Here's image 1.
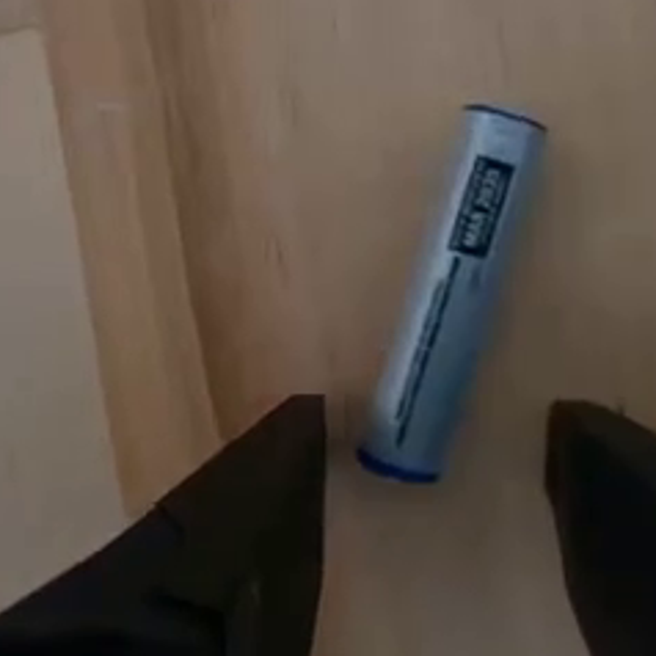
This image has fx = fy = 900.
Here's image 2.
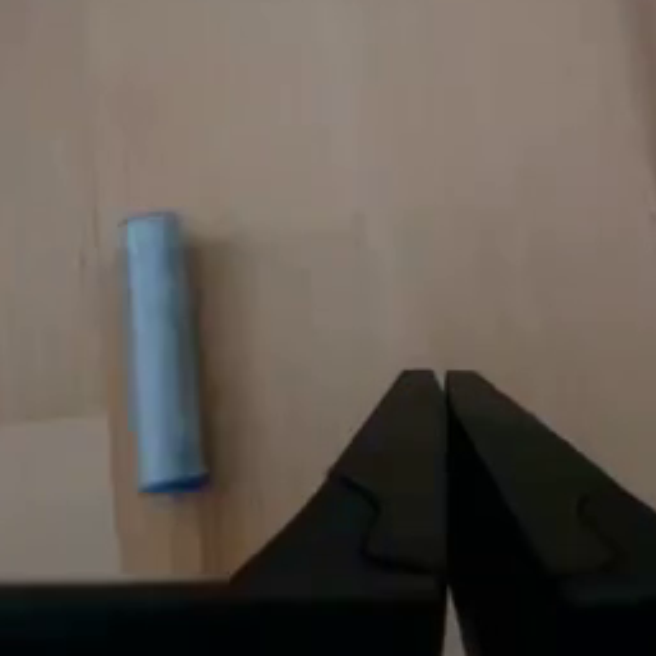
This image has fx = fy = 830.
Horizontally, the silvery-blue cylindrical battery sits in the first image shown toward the right.
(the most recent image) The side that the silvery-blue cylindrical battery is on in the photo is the left.
